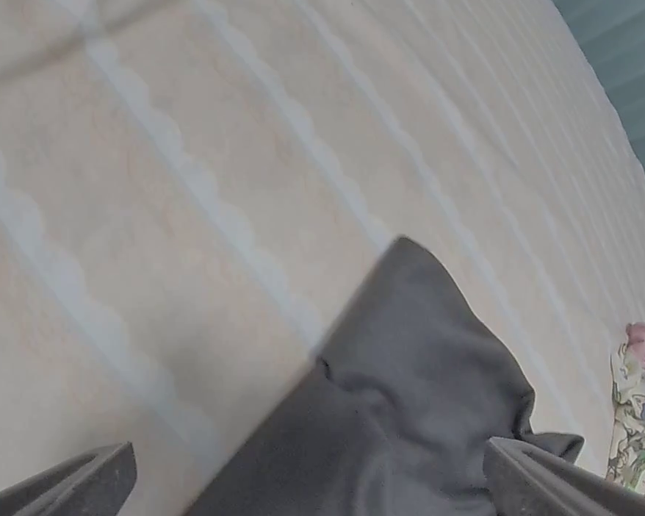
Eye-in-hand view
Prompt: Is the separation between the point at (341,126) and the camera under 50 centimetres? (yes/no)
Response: yes

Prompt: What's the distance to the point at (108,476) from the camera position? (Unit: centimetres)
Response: 7.5 centimetres

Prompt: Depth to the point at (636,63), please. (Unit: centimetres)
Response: 102.4 centimetres

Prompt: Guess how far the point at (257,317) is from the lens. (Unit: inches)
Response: 7.1 inches

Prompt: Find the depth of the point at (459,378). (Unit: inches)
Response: 8.8 inches

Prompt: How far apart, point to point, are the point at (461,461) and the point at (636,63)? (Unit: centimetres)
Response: 153.4 centimetres

